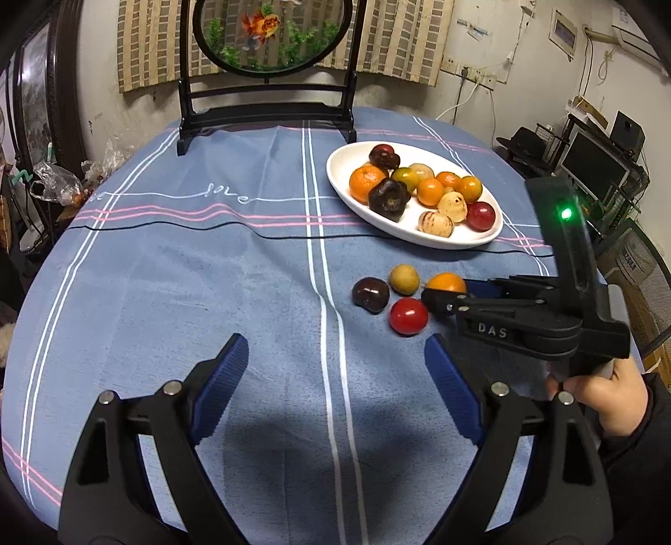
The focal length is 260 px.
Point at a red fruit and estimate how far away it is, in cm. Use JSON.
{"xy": [409, 317], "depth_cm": 19.4}
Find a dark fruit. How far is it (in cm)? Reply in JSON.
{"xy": [369, 292], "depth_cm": 21.2}
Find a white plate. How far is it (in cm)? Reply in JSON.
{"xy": [348, 157], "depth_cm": 36.1}
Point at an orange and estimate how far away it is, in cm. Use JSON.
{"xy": [430, 190], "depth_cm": 31.1}
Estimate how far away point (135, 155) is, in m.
0.365
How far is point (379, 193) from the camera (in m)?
0.269
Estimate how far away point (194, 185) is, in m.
0.312
